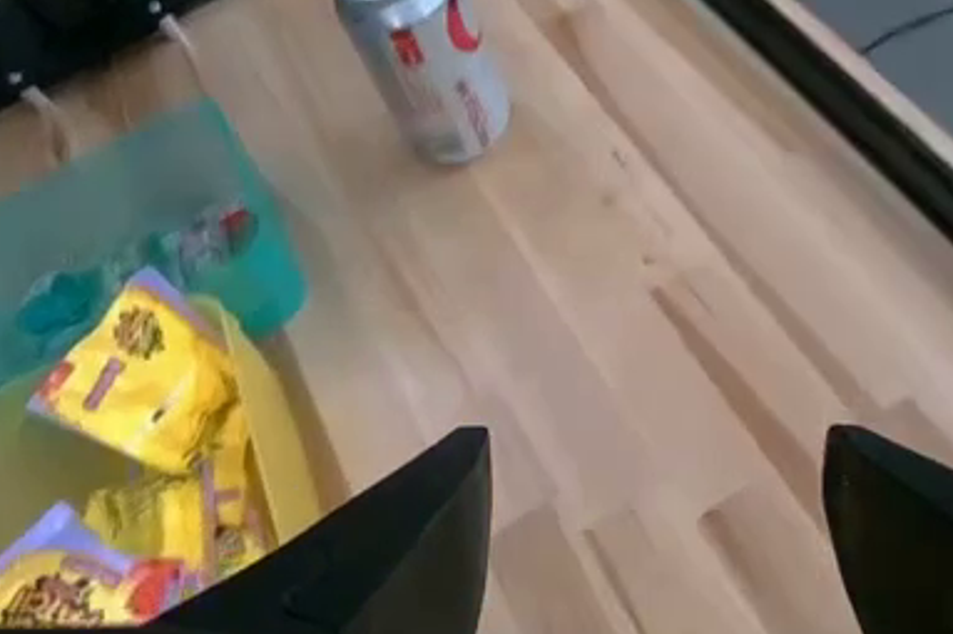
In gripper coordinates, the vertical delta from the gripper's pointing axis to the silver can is 0.062 m up.
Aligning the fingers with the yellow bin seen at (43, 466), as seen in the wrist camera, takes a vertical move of 0.145 m down.
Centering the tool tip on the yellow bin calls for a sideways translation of 0.276 m left.
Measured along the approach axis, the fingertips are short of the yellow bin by 0.239 m.
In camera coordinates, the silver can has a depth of 0.385 m.
